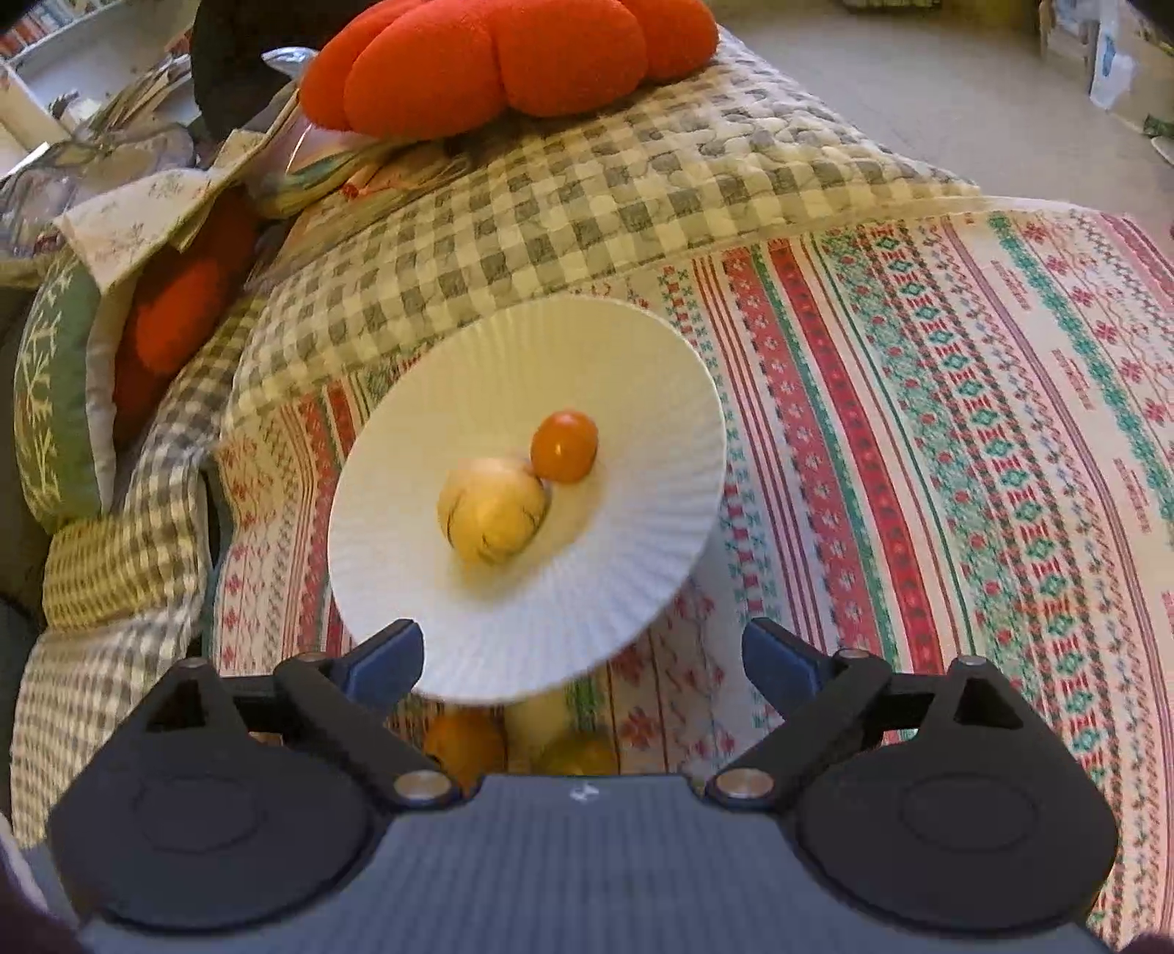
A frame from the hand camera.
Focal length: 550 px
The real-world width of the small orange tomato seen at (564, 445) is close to 0.031 meters.
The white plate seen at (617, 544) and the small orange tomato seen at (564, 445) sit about 0.055 meters from each other.
